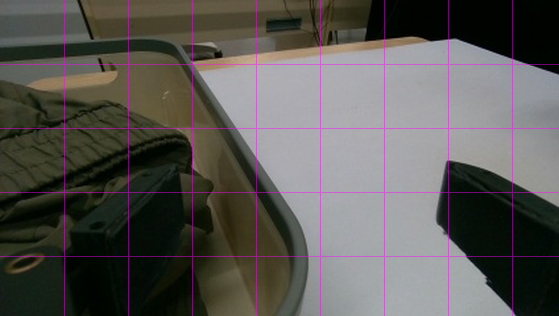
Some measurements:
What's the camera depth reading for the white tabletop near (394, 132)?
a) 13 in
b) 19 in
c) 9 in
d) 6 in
a

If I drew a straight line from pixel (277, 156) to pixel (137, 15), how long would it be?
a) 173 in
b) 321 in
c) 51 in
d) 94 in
c

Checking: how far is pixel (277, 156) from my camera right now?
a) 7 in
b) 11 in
b

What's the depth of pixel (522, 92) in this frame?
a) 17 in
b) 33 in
a

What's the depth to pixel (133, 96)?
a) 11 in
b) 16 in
a

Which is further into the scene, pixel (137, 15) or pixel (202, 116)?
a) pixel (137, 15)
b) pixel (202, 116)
a

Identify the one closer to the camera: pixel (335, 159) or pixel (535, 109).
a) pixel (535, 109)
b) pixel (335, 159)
b

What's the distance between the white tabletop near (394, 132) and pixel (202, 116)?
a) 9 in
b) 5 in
a

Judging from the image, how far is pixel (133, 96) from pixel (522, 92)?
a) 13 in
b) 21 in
b

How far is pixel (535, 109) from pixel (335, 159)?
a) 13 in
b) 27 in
a

